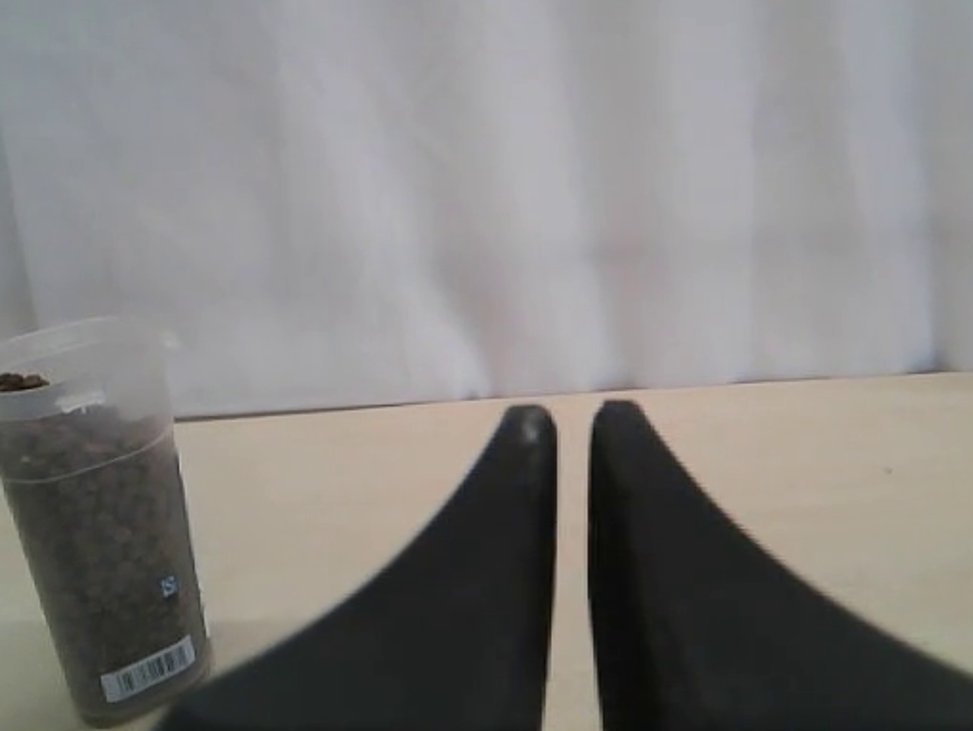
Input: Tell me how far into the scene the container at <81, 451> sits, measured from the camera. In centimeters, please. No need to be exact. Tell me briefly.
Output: The distance between the lens and the container at <81, 451> is 39 cm.
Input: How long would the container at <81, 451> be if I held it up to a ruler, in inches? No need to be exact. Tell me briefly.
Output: The object referred to as the container at <81, 451> is roughly 7 in long.
